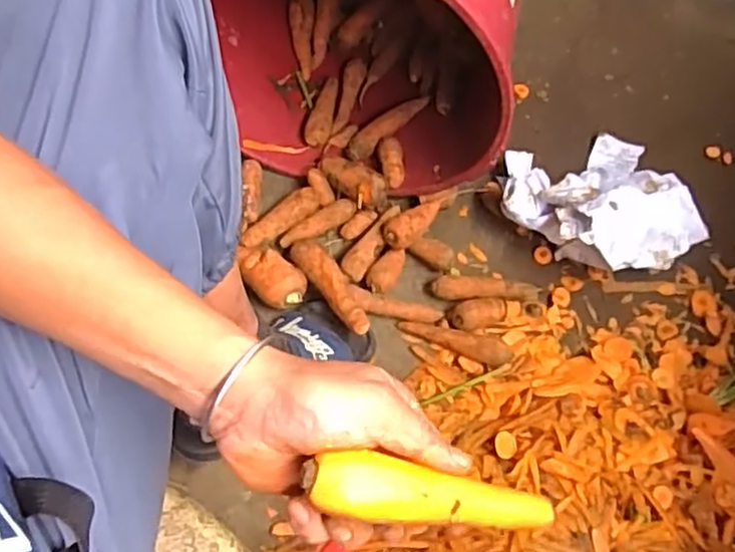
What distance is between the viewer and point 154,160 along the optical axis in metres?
0.449

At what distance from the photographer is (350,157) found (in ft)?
3.316

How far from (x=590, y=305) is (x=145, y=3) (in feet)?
2.283

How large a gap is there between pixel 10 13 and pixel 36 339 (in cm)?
20.6

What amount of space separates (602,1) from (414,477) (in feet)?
3.466

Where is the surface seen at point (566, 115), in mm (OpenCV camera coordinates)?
(300, -241, 1082)

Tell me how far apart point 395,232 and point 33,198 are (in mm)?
599

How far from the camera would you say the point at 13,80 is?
443mm

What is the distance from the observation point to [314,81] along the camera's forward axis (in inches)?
42.14

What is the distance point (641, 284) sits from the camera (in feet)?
3.163

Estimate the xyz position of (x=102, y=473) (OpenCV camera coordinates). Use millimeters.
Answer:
(-156, 116, 422)

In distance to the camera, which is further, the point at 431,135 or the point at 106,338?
the point at 431,135

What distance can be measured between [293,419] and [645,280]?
0.746 m

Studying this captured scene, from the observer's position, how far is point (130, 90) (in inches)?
17.48

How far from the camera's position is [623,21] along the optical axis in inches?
45.84

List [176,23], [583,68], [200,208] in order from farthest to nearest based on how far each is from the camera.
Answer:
[583,68] → [200,208] → [176,23]

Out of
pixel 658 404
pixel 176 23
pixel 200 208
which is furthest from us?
pixel 658 404

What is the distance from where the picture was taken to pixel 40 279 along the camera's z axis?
358 millimetres

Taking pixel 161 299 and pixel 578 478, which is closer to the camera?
pixel 161 299

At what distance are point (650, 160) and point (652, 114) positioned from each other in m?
0.082

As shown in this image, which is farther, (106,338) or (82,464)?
(82,464)

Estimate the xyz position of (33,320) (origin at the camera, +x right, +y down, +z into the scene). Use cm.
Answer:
(-17.3, 2.3, 37.1)

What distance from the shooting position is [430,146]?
100.0 centimetres
